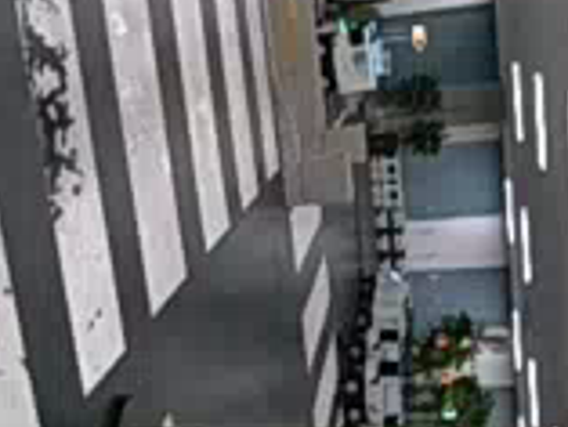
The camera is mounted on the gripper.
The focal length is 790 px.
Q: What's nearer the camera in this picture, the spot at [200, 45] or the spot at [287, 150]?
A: The spot at [200, 45].
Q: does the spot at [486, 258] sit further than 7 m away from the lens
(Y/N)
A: Y.
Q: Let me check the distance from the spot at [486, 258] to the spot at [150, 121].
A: 11.68 m.
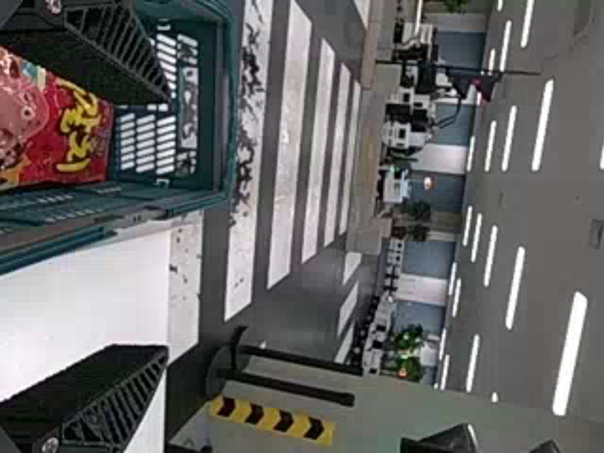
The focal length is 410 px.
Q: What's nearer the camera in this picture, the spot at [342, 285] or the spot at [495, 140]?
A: The spot at [342, 285].
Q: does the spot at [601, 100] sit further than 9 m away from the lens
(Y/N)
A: N.
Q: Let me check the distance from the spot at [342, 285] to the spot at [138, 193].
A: 6.68 m.
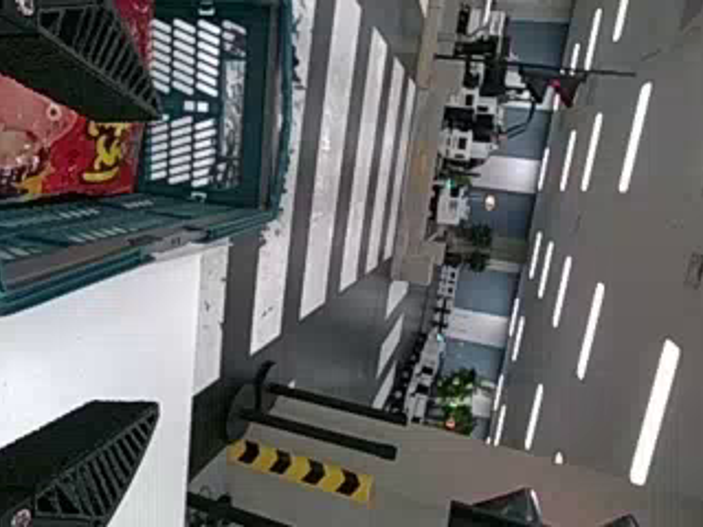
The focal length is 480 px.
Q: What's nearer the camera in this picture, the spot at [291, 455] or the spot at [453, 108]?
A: The spot at [291, 455].
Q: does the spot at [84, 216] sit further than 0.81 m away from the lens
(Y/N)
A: N.
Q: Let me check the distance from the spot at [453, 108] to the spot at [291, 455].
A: 7.61 m.
